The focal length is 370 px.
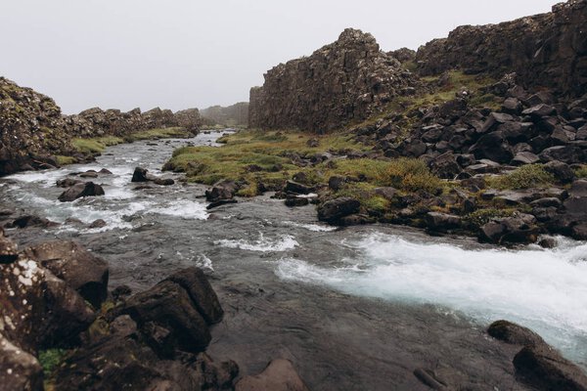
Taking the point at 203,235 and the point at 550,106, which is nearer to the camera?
the point at 203,235

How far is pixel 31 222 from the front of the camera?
24797 mm

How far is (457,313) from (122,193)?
31842 mm

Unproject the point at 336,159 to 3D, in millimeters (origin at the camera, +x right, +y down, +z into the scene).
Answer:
(5479, -4598, 47438)

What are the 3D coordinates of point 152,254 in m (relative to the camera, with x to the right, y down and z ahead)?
(-7.73, 3.24, 20.14)

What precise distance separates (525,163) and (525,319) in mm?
23679

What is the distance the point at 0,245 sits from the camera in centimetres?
959

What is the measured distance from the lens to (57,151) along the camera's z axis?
59.5 meters

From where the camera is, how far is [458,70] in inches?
2881

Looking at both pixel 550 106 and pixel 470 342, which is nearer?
pixel 470 342

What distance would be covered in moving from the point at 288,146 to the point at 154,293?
190 ft

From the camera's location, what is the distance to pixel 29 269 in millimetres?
10000

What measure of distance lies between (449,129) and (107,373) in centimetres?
4330

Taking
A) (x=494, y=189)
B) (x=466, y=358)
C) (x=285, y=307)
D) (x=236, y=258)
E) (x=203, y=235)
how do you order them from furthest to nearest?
1. (x=494, y=189)
2. (x=203, y=235)
3. (x=236, y=258)
4. (x=285, y=307)
5. (x=466, y=358)

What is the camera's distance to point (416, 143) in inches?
1726

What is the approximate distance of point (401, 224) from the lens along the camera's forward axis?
2623 centimetres

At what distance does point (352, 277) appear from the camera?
701 inches

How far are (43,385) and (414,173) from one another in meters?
31.3

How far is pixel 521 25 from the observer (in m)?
64.2

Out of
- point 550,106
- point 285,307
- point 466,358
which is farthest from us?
point 550,106

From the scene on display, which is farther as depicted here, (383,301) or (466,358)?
(383,301)

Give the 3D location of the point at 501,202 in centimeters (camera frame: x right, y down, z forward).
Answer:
(1474, 52, 2612)

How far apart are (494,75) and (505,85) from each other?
11.5m
